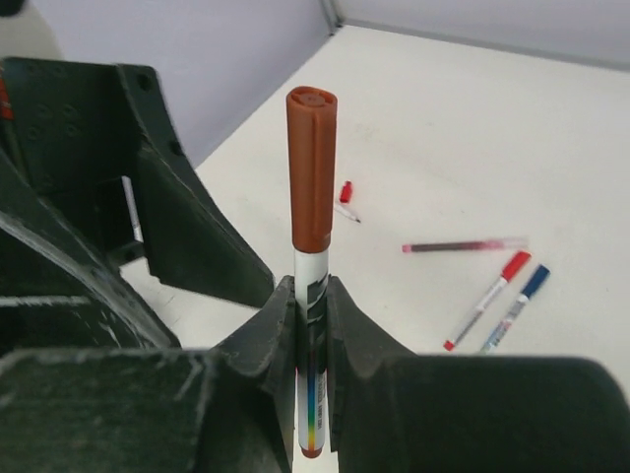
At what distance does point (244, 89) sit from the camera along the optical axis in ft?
2.714

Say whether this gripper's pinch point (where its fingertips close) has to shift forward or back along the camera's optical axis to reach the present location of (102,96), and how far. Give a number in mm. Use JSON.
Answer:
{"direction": "forward", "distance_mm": 19}

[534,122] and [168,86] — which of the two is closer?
[534,122]

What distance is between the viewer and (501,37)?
2.036 ft

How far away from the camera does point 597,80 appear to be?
0.520 meters

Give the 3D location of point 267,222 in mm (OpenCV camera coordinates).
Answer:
(-78, -27, 605)

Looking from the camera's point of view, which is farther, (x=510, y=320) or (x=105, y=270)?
(x=510, y=320)

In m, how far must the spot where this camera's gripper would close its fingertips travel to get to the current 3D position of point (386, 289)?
0.336

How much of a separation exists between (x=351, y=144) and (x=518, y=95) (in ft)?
0.833

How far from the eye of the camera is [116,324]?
0.114 m

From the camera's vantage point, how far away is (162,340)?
0.112m

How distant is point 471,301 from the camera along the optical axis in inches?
16.76

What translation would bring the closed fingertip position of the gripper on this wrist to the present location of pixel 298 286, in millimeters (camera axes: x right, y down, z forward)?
(-4, -4, -35)

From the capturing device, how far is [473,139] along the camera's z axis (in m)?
0.542

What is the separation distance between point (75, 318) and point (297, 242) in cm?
7.7

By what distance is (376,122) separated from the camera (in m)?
0.634

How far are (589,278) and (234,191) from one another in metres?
0.525

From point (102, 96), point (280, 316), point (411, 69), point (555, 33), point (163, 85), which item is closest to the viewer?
point (280, 316)

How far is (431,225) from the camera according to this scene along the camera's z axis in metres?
0.495

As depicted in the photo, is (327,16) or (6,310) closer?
(6,310)

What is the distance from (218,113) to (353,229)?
45.7 cm

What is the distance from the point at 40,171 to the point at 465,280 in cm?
41.0

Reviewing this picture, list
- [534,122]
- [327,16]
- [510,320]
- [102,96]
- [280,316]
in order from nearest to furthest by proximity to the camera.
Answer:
1. [280,316]
2. [102,96]
3. [510,320]
4. [534,122]
5. [327,16]

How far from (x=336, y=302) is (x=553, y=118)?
539 millimetres

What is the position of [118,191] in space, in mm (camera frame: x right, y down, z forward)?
(-97, -23, 187)

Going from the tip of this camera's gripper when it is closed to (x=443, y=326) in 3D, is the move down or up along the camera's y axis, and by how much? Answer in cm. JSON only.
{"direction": "down", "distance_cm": 7.9}

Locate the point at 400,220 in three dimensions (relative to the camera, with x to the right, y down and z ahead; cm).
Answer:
(11.2, -2.5, 51.5)
